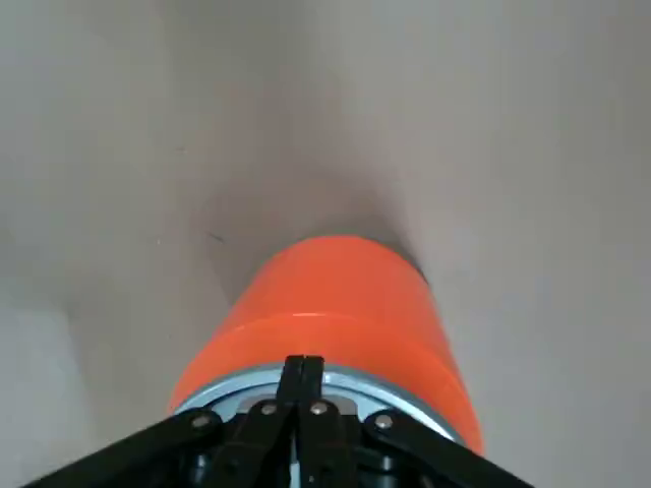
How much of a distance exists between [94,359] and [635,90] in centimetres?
54.6

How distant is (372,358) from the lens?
174 millimetres

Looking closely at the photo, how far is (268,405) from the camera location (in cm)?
11.2

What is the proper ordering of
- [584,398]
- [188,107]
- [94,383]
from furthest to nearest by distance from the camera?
[94,383] > [584,398] > [188,107]

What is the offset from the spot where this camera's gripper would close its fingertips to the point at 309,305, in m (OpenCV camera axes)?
(-0.001, -0.022, 0.044)

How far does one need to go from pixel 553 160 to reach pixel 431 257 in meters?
0.126

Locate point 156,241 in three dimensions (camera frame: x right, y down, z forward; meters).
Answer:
(-0.159, -0.008, 0.366)

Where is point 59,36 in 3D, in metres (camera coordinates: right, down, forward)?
(-0.220, -0.176, 0.322)

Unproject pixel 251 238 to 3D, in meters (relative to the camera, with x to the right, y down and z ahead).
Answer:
(-0.068, -0.010, 0.358)

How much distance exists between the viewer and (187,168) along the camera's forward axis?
1.129 feet

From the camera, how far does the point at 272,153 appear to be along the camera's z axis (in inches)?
13.19

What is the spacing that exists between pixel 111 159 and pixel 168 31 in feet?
0.392

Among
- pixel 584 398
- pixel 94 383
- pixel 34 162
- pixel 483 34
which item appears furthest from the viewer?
pixel 94 383

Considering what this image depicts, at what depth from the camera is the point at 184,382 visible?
18.1cm

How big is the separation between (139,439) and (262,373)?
6.3 cm

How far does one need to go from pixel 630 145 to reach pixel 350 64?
0.764 ft

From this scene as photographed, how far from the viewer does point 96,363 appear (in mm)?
409

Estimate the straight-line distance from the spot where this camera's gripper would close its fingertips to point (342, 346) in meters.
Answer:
0.026

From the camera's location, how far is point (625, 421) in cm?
38.3

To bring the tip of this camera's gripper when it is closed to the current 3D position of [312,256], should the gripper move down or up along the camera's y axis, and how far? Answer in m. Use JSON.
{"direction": "up", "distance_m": 0.045}

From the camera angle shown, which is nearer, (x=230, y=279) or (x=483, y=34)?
(x=483, y=34)

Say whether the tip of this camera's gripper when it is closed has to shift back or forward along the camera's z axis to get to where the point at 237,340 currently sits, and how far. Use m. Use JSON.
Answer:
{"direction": "forward", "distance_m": 0.030}

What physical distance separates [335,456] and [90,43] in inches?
14.82

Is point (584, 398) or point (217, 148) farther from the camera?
point (584, 398)

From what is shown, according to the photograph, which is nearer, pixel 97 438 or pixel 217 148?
pixel 217 148

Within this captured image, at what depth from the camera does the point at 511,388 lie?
0.382m

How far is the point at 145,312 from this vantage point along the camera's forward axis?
38.8 cm
